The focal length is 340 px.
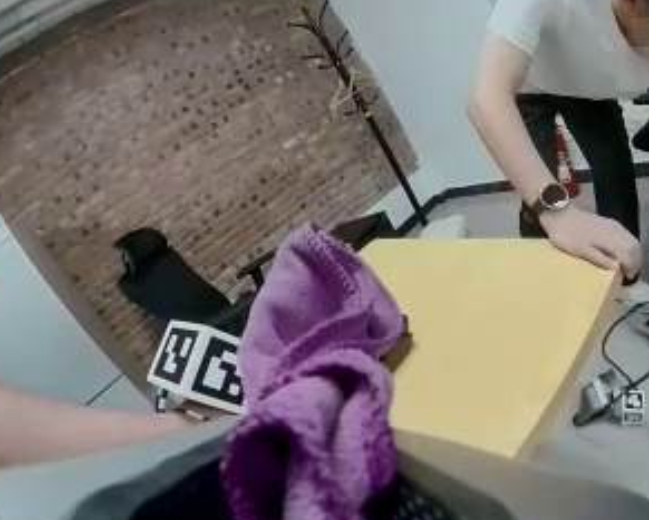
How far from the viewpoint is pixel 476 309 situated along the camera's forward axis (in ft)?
1.56

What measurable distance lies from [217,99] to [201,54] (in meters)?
0.33

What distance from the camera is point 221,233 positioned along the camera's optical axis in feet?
6.73

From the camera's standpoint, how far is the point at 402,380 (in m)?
0.43

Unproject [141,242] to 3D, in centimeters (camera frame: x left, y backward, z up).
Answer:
(83.6, -140.4, 8.3)

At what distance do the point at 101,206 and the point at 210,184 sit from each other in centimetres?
67.4

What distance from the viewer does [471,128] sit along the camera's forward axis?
226.3 centimetres

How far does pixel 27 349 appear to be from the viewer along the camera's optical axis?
3.406 ft

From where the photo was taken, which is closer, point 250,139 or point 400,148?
point 250,139

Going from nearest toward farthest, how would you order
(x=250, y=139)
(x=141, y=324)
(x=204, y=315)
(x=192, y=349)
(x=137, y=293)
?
(x=192, y=349), (x=137, y=293), (x=204, y=315), (x=141, y=324), (x=250, y=139)

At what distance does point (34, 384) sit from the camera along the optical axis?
1043 mm

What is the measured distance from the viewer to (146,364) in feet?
6.01

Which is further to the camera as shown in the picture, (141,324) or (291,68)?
(291,68)

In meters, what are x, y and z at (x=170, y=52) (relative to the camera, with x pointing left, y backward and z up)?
(0.969, -1.817, 1.339)

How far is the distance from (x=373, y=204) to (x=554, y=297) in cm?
228.6

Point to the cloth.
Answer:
(315,431)

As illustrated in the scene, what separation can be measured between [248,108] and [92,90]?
997 mm

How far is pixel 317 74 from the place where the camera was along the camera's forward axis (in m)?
2.34
